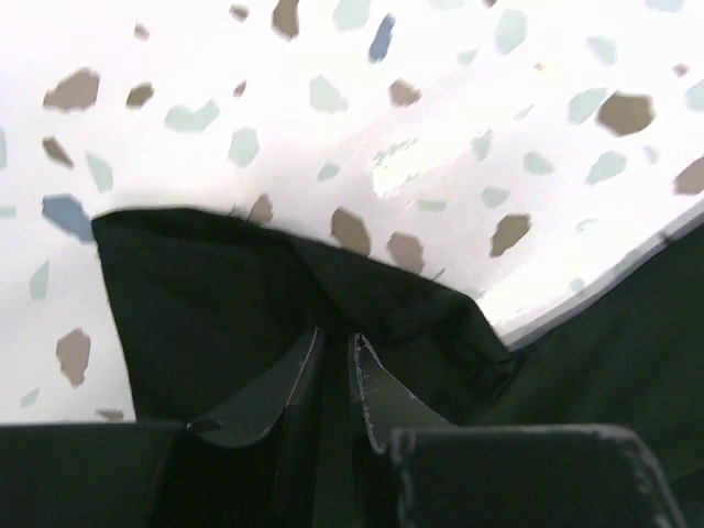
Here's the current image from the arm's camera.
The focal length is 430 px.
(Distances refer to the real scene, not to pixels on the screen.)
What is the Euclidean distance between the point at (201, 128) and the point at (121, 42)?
Approximately 3.8 cm
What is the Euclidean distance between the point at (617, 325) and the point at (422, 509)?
Approximately 17.0 cm
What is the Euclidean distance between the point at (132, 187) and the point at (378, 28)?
Approximately 10.4 cm
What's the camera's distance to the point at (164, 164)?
Approximately 15.2 cm
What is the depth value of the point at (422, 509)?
Approximately 3.0 cm
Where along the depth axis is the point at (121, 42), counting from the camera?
Approximately 14.5 cm
